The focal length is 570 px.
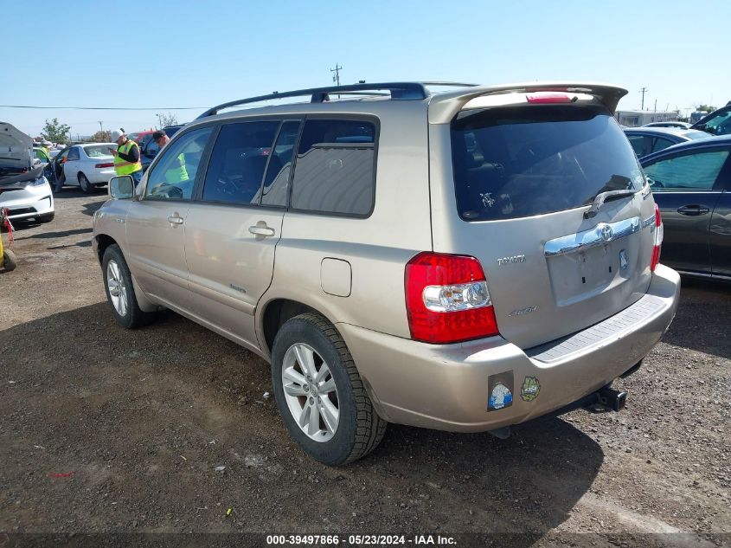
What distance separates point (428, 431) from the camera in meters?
3.32

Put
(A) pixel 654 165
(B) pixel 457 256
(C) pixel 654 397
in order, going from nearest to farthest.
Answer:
(B) pixel 457 256
(C) pixel 654 397
(A) pixel 654 165

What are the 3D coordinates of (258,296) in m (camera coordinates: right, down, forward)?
(-0.60, 0.13, 3.20)

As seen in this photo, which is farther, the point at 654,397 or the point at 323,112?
the point at 654,397

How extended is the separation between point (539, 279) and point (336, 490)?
141cm

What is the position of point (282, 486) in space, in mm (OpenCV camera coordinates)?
(-414, 1057, 2859)

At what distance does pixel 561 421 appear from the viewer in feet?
11.1

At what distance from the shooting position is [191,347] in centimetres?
471

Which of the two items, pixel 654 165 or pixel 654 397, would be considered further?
pixel 654 165

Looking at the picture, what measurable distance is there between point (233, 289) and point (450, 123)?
1.70 m

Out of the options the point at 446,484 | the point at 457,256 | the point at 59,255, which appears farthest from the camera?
the point at 59,255

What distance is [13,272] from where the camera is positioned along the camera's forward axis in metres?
7.71

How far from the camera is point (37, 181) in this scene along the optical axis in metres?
11.3

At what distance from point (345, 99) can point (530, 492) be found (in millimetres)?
2215

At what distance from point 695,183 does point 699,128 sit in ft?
27.3

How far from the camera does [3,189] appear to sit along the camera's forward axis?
10.5 meters

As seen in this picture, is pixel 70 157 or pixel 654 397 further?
pixel 70 157

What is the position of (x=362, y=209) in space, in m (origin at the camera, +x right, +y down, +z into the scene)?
(-0.02, -0.29, 2.63)

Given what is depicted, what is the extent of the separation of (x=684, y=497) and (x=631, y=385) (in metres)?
1.17

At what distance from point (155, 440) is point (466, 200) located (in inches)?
90.2

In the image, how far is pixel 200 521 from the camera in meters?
2.62

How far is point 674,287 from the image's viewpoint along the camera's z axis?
3168 millimetres

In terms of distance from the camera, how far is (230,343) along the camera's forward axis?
4.77 meters
